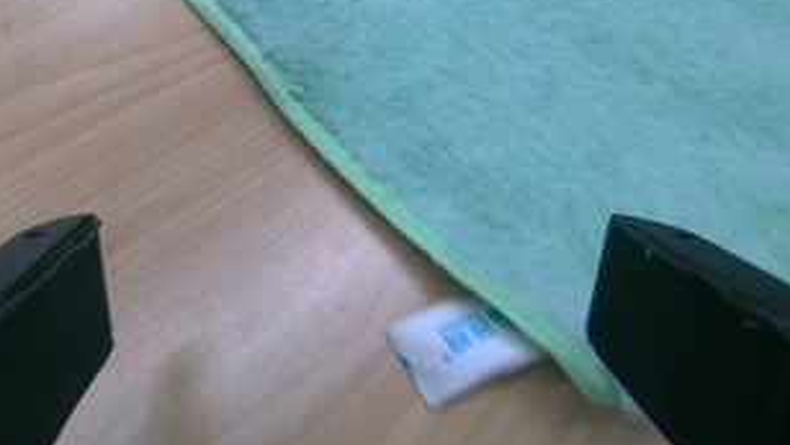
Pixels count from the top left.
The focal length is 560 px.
Prompt: Of the two, the small white tag at pixel (459, 345) and the green terry cloth at pixel (536, 88), which one is farther back? Answer in a sentence.
Response: Between the small white tag at pixel (459, 345) and the green terry cloth at pixel (536, 88), the greater distance from the camera belongs to the green terry cloth.

Prompt: check: width of the small white tag at pixel (459, 345) < 60 mm?
Response: yep

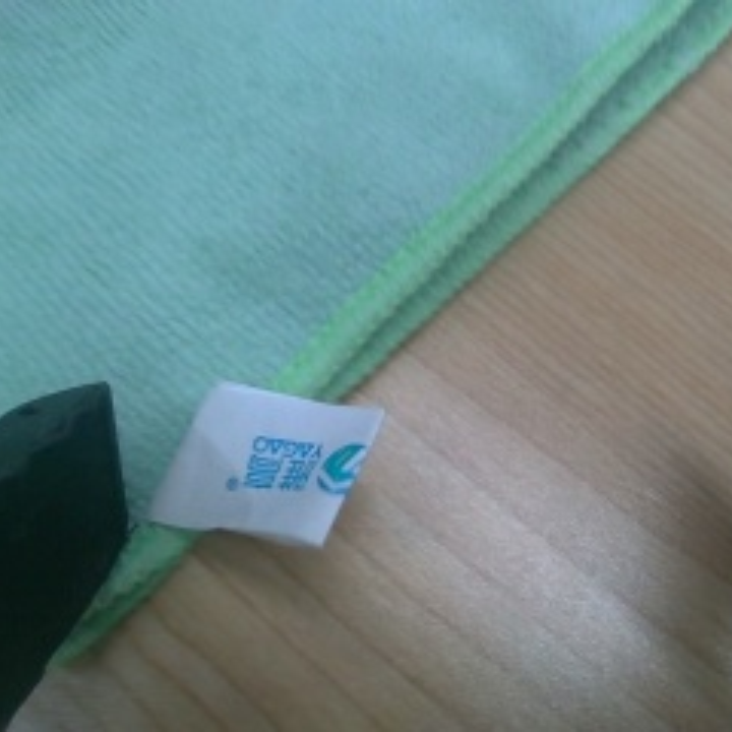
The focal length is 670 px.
Prompt: Of the two, the small white care label at pixel (272, 449) and the cloth at pixel (150, 196), which one is farther back? Answer in a sentence.
Response: Between the small white care label at pixel (272, 449) and the cloth at pixel (150, 196), the greater distance from the camera belongs to the cloth.

Prompt: check: width of the small white care label at pixel (272, 449) < 11 mm?
Response: nope

